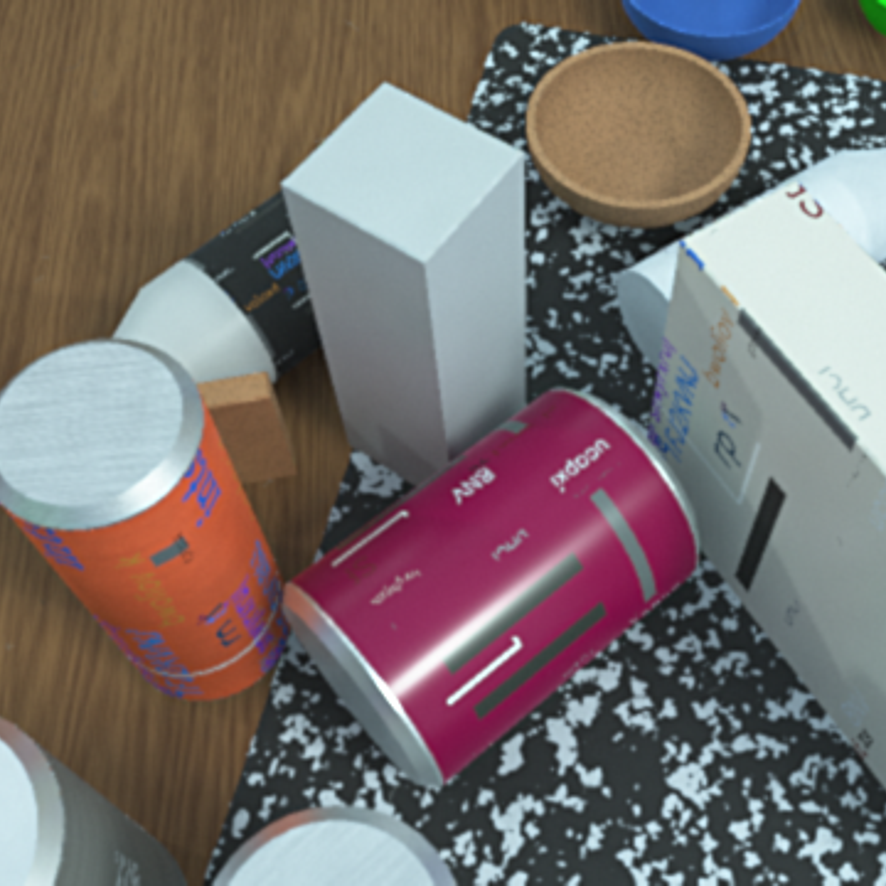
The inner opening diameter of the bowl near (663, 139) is 8.1 cm.
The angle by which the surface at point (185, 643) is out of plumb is 0 deg.
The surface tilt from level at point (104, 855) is 90 deg.
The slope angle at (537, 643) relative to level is 55 deg.
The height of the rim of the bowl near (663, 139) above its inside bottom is 3.0 cm.
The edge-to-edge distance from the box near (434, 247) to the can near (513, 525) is 0.5 cm.
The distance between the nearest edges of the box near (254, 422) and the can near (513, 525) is 5.3 cm.
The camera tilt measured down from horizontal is 60 deg.
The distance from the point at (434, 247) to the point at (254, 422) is 12.1 cm.
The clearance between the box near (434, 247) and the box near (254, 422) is 2.0 cm.
